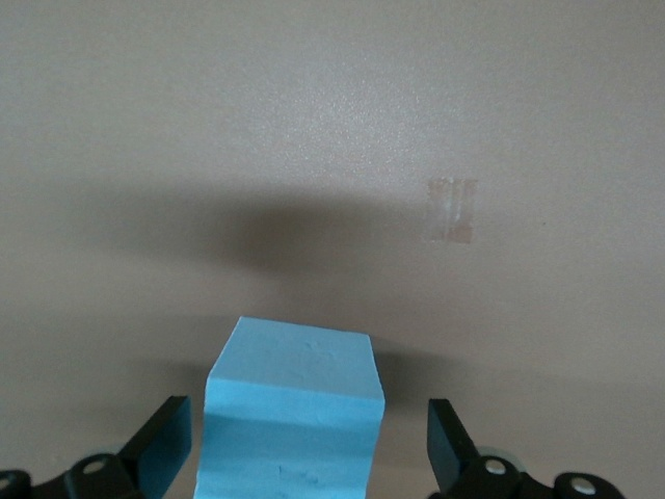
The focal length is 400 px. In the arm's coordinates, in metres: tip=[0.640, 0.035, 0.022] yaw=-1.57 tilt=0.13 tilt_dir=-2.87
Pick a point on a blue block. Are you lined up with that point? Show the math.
Blue block: pixel (295, 406)
Spot straight below the gripper: (310, 406)
Error right in the image: about -0.004 m
Error up in the image: about 0.017 m
Image right, in the arm's axes = (cos(yaw), sin(yaw)) = (cos(-1.57), sin(-1.57)) = (0.001, -1.000)
Image up, in the arm's axes = (-sin(yaw), cos(yaw)) = (1.000, 0.001)
Move = error right * image right + error up * image up = -0.004 * (0.001, -1.000) + 0.017 * (1.000, 0.001) = (0.017, 0.004) m
New position = tip + move = (0.640, 0.035) + (0.017, 0.004) = (0.657, 0.039) m
Length of the move = sqrt(0.017^2 + 0.004^2) = 0.017 m
Lined up (within 0.02 m)? 0.017 < 0.02, so yes
